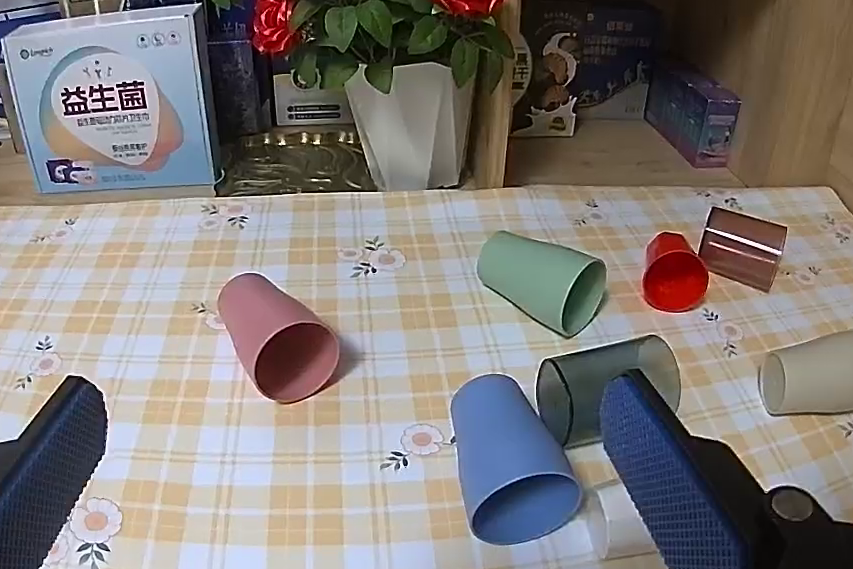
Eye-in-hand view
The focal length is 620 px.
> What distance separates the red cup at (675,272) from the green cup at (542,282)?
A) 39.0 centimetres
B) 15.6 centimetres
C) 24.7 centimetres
B) 15.6 centimetres
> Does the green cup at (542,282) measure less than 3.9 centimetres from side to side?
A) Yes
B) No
B) No
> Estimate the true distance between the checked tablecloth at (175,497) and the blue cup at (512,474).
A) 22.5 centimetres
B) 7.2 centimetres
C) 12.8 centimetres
A) 22.5 centimetres
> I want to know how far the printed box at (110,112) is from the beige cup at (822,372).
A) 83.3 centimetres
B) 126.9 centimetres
A) 83.3 centimetres
